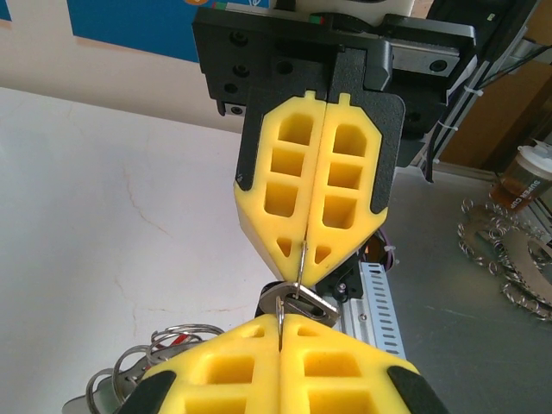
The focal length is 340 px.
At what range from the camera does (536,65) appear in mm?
857

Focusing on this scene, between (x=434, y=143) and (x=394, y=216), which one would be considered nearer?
(x=394, y=216)

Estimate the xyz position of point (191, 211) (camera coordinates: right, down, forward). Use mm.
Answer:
(-140, 9, 560)

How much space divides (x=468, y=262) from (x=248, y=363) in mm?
647

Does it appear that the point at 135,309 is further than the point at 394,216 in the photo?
No

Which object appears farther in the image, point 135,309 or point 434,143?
point 434,143

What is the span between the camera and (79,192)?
54.1cm

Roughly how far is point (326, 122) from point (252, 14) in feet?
0.148

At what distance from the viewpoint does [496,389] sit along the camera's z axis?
17.49 inches

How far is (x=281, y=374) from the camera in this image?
64 mm

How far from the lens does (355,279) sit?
1.695 feet

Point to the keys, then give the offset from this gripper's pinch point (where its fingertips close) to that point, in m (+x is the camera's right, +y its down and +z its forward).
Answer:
[315, 304], offset (0.011, -0.004, 0.013)

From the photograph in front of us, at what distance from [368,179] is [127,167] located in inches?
22.95

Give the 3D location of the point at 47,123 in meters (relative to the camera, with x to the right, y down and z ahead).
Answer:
(-0.441, -0.159, 0.646)

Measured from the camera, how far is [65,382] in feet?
1.153

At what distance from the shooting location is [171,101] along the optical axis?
0.739 meters

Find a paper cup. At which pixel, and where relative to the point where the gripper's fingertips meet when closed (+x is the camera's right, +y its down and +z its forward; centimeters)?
[526, 177], offset (52.2, -9.6, 61.0)

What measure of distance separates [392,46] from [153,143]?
625 millimetres

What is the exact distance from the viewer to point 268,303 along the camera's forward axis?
0.359ft
